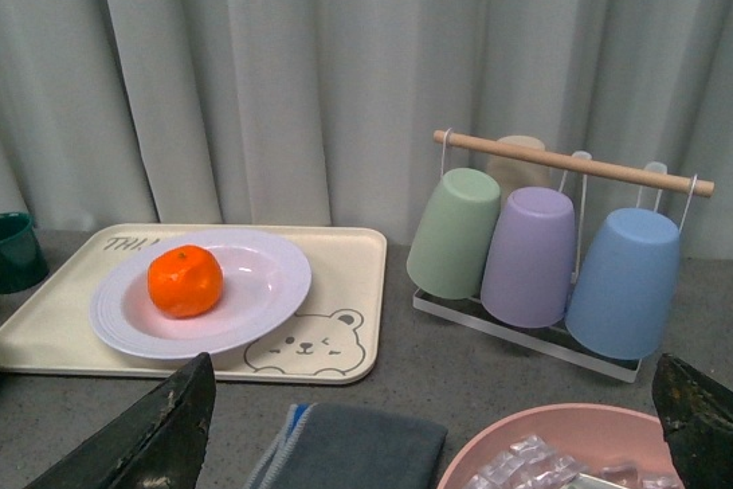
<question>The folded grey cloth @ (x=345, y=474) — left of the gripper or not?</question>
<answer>yep</answer>
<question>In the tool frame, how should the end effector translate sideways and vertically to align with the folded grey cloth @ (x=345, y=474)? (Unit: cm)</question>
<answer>left 3 centimetres, then down 26 centimetres</answer>
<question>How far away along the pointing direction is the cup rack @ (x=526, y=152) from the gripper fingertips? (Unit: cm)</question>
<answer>41 centimetres</answer>
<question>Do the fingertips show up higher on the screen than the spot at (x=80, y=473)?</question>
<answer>yep</answer>
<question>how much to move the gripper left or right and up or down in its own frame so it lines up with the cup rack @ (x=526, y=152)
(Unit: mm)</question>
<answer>right 130 millimetres, then down 106 millimetres</answer>
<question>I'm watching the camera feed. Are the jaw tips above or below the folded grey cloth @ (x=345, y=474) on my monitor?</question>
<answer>above</answer>
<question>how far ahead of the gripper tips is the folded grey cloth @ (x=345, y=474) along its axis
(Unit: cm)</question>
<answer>17 centimetres</answer>
